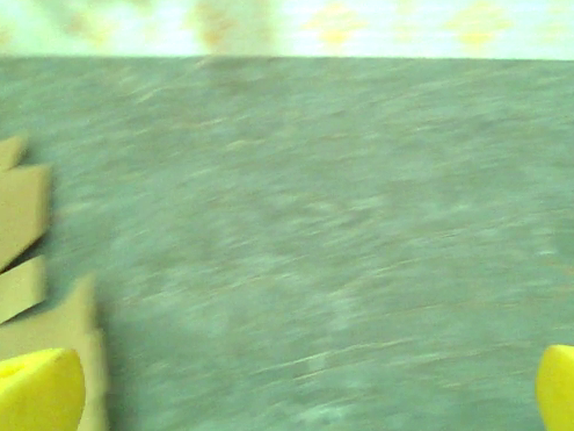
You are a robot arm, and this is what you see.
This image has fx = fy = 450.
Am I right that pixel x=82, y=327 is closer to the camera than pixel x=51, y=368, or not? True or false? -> False.
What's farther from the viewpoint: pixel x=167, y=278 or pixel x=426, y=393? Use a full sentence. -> From the camera's viewpoint, the farther of pixel x=167, y=278 and pixel x=426, y=393 is pixel x=167, y=278.
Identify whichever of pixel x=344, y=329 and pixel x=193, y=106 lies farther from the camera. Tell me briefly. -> For pixel x=344, y=329 versus pixel x=193, y=106, the deeper object is pixel x=193, y=106.
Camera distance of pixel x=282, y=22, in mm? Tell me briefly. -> The photo places pixel x=282, y=22 at a depth of 475 mm.
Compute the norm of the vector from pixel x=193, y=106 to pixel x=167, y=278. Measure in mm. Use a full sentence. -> A string stretched from pixel x=193, y=106 to pixel x=167, y=278 would measure 207 mm.
